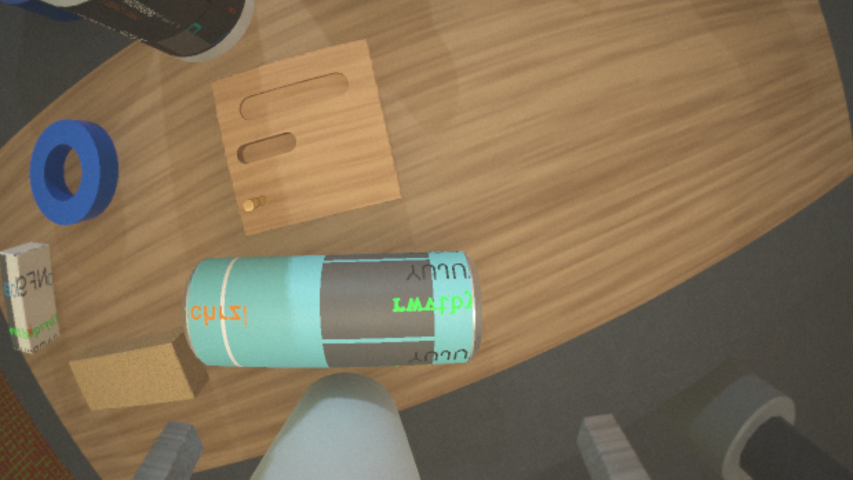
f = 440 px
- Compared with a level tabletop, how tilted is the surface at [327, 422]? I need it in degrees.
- 83°.
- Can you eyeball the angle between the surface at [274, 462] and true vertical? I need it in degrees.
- 7°.
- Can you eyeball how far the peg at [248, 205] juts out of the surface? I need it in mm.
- 27 millimeters.
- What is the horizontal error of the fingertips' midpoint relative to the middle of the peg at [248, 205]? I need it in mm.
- 77 millimeters.
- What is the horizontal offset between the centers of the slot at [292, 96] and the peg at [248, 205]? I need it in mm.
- 51 millimeters.
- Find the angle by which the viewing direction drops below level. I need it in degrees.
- 78°.
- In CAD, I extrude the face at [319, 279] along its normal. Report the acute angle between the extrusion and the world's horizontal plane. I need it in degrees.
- 39°.
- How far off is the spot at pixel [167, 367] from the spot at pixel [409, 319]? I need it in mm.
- 140 millimeters.
